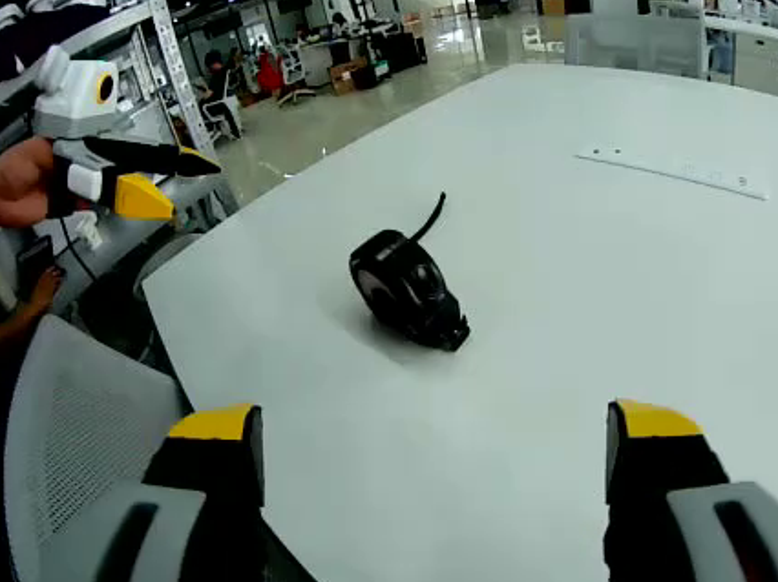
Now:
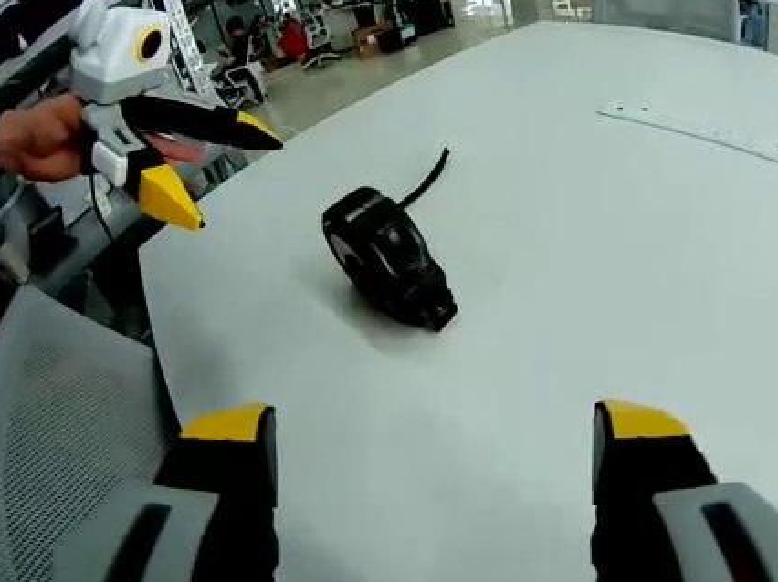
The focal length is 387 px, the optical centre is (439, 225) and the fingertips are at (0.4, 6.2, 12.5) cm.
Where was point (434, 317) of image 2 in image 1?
[451, 339]
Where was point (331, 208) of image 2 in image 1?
[359, 249]
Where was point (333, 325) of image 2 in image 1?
[356, 349]
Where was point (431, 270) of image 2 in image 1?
[447, 300]
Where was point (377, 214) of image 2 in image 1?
[404, 253]
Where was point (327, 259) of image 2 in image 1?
[350, 292]
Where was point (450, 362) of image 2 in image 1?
[467, 379]
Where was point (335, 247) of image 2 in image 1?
[361, 282]
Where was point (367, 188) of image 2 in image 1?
[391, 231]
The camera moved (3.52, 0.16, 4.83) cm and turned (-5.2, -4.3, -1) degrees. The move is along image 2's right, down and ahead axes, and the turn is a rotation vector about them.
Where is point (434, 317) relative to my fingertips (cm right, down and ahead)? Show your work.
Match in image 1: (451, 339)
Lens distortion: small
Without the rotation = (451, 339) rotated by (5.2, 4.3, 1) degrees = (478, 303)
Disparity in x = 478 − 434 = 44 px
Pixels from centre = 478 − 439 = 39 px
Depth = (focal length × move right − pixels from centre × move ahead) / disparity = (387 × 3.52 − 39 × 4.83) / 44 = (1362.24 − 188.37) / 44 = 1173.87 / 44 = 26.7 cm
Right of the camera = (x − centre x) × depth / focal length = (434 − 439) × 26.7 / 387 = -0.3 cm
Down from the camera = (y − centre y) × depth / focal length = (317 − 225) × 26.7 / 387 = 6.3 cm
From the fingertips = (right, down, depth) − fingertips = (-0.3, 6.3, 26.7) − (0.4, 6.2, 12.5) = (-0.7, 0.1, 14.2) cm
If I closed now, would that point be between the fingertips? no
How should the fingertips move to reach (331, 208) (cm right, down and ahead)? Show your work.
Match in image 1: (359, 249)
Lens distortion: small
Without the rotation = (359, 249) rotated by (5.2, 4.3, 1) degrees = (389, 213)
Disparity in x = 389 − 331 = 58 px
Pixels from centre = 389 − 439 = -50 px
Depth = (focal length × move right − pixels from centre × move ahead) / disparity = (387 × 3.52 − (-50) × 4.83) / 58 = (1362.24 − (-241.5)) / 58 = 1603.74 / 58 = 27.7 cm
Right of the camera ≈ -7.9 cm
Down from the camera ≈ -1.3 cm
From the fingertips = (right, down, depth) − fingertips = (-7.9, -1.3, 27.7) − (0.4, 6.2, 12.5) = (-8.3, -7.5, 15.2) cm
If I closed now, would that point be between the fingertips? no
